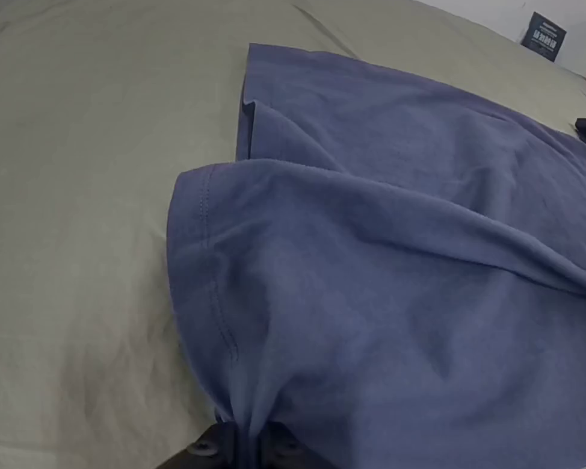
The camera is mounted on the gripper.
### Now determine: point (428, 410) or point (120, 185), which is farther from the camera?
Point (120, 185).

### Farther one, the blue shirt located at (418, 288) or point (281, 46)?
Point (281, 46).

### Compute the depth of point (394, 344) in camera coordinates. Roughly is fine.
15 centimetres.

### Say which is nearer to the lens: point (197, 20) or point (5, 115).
Point (5, 115).

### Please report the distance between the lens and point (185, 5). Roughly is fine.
39 centimetres.

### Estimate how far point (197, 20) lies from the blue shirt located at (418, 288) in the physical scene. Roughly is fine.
37 centimetres.

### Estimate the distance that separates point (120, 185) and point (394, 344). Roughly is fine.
17 centimetres.

